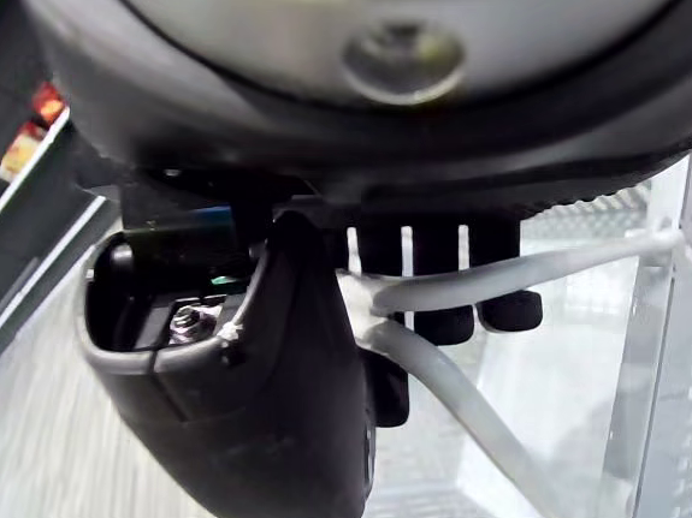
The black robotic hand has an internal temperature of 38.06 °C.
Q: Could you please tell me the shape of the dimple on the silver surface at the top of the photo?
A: It looks round, appearing as an oval from this angle.
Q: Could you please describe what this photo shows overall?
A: The photo is a close-up of a black robotic hand or gripper, with part of a rounded black and silver housing across the top. Two pale, cord-like strands run from the black fingers toward the right and lower right. The background is bright and blurry, with pale surfaces on the right and a darker area with some red and yellow on the left.
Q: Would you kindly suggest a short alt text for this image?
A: Close-up of a black robotic hand with pale cord-like strands extending from its fingers.
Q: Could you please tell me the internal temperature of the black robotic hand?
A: 38.06 °C
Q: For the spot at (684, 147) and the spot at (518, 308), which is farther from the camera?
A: The spot at (518, 308)
